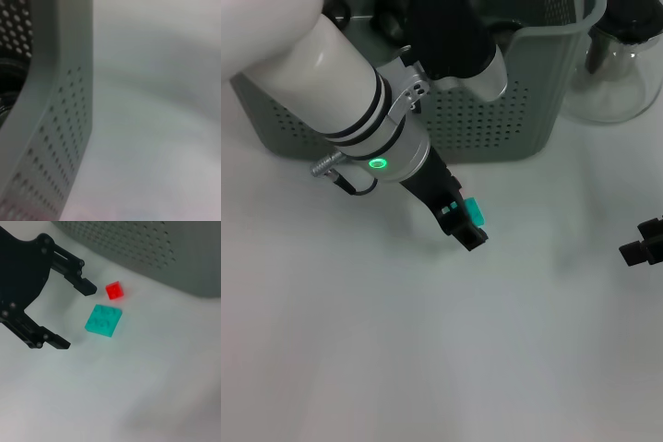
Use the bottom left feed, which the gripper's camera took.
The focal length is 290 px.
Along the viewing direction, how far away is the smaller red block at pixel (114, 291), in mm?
328 mm
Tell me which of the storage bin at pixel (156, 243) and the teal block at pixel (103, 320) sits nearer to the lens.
The storage bin
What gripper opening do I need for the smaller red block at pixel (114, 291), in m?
0.017 m
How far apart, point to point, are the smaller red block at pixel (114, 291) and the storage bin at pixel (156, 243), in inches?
3.6 in
